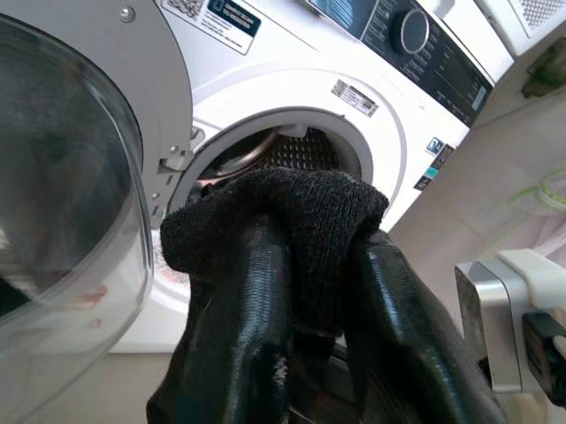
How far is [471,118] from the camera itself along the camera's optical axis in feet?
2.140

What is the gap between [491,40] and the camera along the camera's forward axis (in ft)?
1.842

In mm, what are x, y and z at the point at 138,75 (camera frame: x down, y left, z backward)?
(-108, 119, -287)

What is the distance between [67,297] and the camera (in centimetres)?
25.1

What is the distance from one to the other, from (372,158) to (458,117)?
0.173 metres

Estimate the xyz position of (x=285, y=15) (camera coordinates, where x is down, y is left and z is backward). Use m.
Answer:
(-0.208, 0.002, -0.384)

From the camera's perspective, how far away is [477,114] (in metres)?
0.658

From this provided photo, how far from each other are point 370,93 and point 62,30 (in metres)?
0.384

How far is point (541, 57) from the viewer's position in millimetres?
700

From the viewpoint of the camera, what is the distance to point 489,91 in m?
0.649

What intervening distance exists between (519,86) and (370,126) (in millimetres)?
401

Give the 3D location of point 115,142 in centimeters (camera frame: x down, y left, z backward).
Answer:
(-5.2, 13.1, -27.5)

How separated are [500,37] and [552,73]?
19.5 cm

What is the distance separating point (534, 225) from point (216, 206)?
69.3 cm

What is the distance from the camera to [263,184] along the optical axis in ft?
0.297

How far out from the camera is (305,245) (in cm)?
7.6

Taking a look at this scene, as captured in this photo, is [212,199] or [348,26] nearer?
[212,199]

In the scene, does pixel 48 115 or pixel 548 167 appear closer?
pixel 48 115

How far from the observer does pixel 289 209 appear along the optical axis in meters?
0.080

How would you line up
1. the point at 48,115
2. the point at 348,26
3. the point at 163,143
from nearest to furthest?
the point at 48,115 < the point at 163,143 < the point at 348,26

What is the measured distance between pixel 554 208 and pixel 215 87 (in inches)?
23.13

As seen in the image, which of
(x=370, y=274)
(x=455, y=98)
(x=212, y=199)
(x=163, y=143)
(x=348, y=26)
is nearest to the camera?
(x=370, y=274)

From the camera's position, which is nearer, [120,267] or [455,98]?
[120,267]
